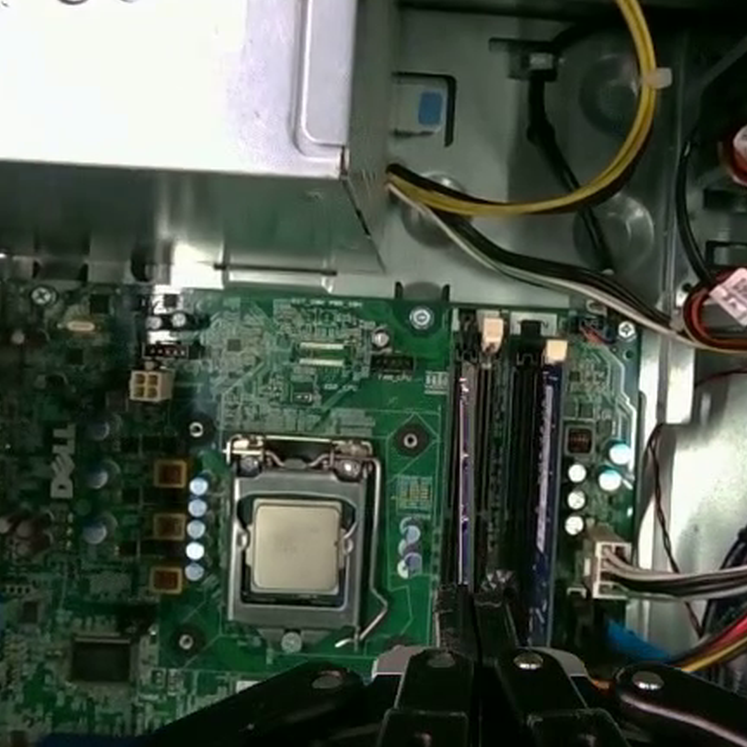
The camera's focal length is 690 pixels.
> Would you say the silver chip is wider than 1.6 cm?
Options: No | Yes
Yes
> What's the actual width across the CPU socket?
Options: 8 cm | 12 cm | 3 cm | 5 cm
5 cm
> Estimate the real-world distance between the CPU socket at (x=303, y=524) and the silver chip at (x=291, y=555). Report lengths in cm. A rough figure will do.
1 cm.
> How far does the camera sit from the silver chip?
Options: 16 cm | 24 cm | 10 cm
24 cm
